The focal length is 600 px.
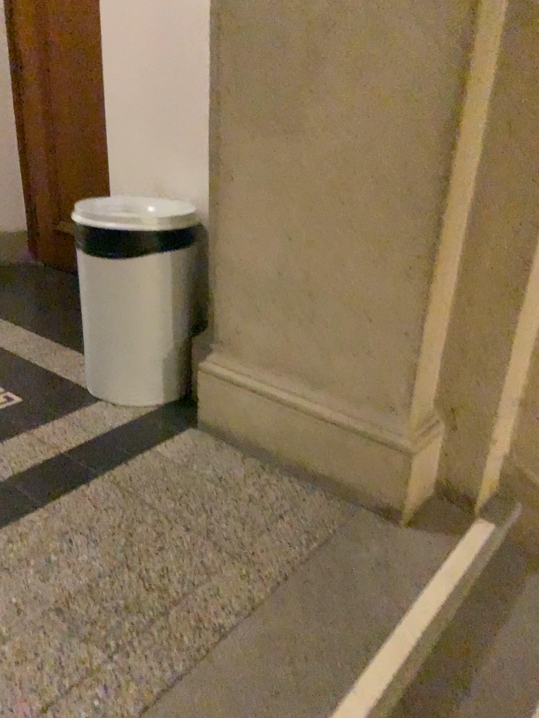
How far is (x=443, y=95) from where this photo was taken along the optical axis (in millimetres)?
1345

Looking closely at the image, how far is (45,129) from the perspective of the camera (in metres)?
3.65

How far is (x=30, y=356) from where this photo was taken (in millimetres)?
2717

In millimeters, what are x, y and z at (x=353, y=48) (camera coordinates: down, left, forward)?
(-733, -206, 1436)

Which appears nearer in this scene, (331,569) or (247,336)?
(331,569)

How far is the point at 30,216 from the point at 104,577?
311 centimetres

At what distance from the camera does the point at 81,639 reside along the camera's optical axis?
1312 millimetres

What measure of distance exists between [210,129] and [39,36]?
2.19 meters

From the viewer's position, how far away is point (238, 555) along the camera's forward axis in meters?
1.59

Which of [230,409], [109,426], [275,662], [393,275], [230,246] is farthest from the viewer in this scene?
[109,426]

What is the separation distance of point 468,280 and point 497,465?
56 cm

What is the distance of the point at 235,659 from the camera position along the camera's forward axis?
129 centimetres

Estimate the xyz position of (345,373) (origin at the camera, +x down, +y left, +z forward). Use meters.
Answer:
(0.06, -0.22, 1.73)

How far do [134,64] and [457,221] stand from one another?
154 centimetres

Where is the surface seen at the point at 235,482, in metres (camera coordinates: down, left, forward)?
(0.42, 0.10, 1.89)

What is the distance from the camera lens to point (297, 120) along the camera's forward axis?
159 centimetres

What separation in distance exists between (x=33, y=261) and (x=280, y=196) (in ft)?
9.40

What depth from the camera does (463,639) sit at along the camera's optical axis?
1565 mm

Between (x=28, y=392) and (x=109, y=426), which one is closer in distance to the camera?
(x=109, y=426)

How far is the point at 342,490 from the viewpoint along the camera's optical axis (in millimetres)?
1826

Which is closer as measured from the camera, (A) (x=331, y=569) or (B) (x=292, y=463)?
(A) (x=331, y=569)

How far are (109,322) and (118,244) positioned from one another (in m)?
0.29

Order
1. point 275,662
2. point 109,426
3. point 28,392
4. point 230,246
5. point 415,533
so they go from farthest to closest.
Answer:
point 28,392, point 109,426, point 230,246, point 415,533, point 275,662
